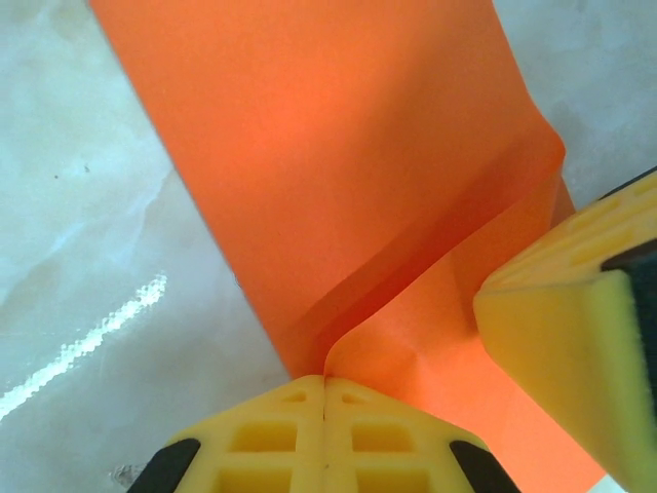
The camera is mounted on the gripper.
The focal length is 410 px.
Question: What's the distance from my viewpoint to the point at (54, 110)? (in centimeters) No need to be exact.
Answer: 8 cm

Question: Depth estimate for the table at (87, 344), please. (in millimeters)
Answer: 89 mm

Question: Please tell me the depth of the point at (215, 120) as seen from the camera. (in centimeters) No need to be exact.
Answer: 9 cm

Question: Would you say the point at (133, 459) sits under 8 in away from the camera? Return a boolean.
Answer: true

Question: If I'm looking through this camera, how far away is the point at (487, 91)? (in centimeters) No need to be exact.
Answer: 11 cm

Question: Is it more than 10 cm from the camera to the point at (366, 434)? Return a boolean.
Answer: false

